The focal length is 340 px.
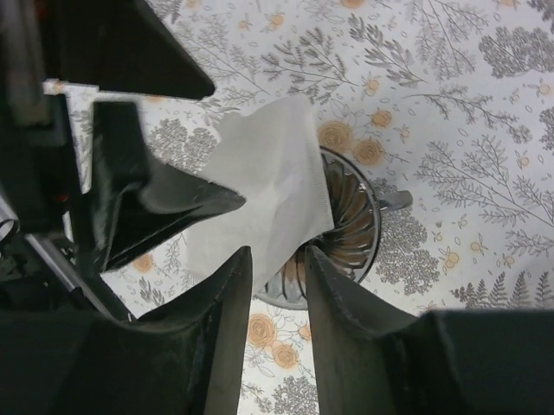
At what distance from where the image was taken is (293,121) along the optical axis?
0.642 feet

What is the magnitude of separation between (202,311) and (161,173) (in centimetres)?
5.4

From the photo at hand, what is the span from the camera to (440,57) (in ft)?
1.157

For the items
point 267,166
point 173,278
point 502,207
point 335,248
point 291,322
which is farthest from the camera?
point 173,278

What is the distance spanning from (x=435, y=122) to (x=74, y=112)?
0.454 m

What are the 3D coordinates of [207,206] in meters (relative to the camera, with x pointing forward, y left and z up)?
(0.157, 0.034, 0.002)

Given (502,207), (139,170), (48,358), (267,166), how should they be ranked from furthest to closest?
(502,207) → (267,166) → (139,170) → (48,358)

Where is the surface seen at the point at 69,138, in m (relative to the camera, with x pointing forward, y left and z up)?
(0.118, 0.074, 0.025)

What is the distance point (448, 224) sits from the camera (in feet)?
1.148

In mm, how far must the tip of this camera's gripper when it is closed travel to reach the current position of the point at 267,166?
69

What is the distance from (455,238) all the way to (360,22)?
10.09 inches

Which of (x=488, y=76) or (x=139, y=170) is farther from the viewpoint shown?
(x=488, y=76)

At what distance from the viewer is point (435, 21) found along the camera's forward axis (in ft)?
1.161

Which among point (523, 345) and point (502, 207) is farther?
point (502, 207)

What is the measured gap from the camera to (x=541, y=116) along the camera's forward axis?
1.084ft

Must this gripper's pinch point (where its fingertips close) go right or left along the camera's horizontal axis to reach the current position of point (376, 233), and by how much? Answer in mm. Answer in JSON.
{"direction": "right", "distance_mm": 61}

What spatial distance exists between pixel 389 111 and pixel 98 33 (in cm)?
29.7

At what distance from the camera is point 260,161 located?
7.96 inches

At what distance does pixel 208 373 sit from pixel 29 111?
0.070 metres

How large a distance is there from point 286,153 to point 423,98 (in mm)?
234

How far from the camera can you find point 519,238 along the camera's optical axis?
0.334 metres

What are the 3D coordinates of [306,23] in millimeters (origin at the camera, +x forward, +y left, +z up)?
(387, -30, 216)

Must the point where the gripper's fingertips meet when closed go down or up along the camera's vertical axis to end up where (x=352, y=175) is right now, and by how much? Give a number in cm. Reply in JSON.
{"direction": "up", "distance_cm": 4.2}

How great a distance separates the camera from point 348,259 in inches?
9.20

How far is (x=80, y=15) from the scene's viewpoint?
13.3cm

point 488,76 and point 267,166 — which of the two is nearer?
point 267,166

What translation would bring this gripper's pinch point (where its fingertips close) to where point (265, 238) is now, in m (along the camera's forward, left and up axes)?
(0.058, 0.007, 0.003)
